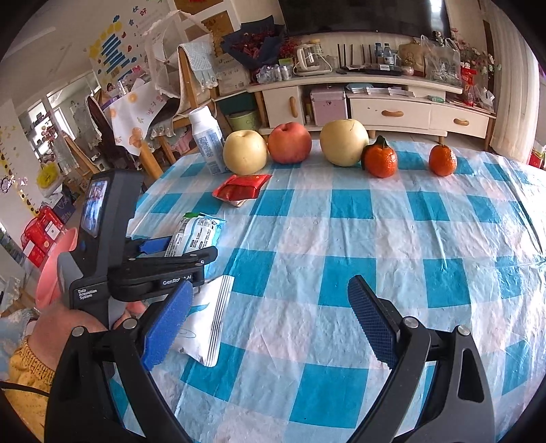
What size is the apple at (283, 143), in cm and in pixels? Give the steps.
True size ≈ 7.5 cm
Opposite edges: (267, 145), (311, 140)
Apparent size = √((311 - 267)² + (145 - 140)²) = 44 px
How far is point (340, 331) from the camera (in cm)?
16.0
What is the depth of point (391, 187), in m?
0.261
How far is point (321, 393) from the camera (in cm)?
12.4
